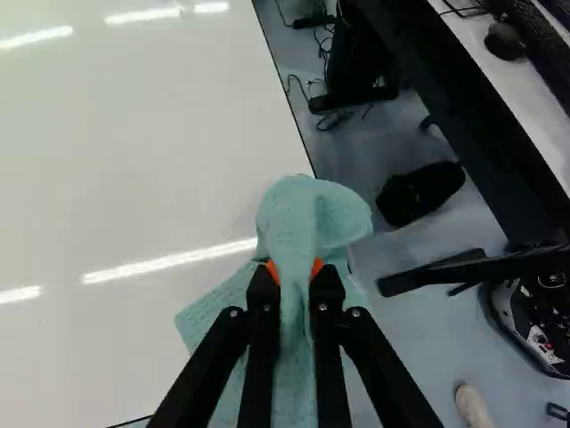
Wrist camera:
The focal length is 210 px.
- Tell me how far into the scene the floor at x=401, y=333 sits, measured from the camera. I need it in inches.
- About 37.2 in.
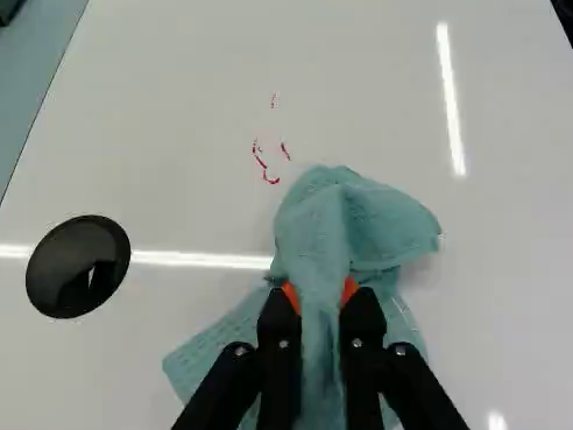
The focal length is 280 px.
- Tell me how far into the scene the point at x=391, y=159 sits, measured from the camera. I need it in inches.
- About 10.3 in.
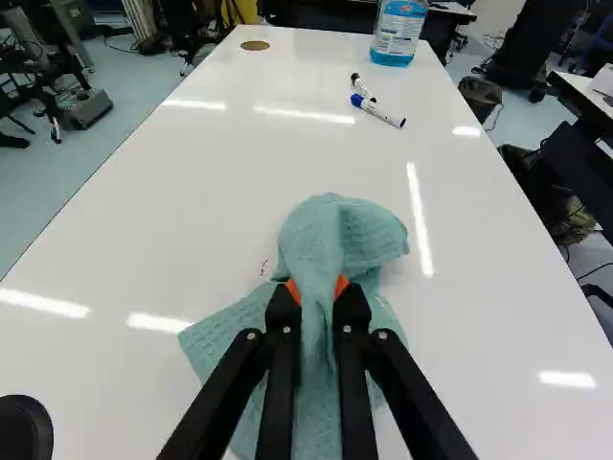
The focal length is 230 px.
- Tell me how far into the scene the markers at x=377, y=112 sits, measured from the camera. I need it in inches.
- About 16.4 in.
